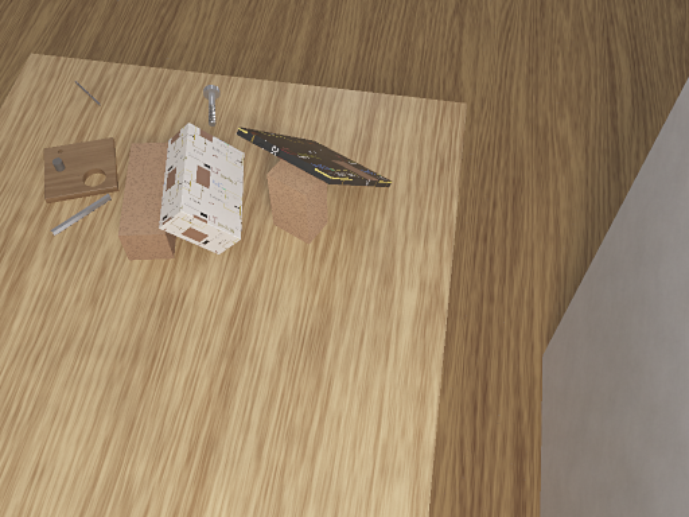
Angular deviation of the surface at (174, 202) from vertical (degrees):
45
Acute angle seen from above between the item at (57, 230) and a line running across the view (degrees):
43
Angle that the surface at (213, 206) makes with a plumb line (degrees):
46
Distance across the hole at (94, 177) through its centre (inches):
1.0
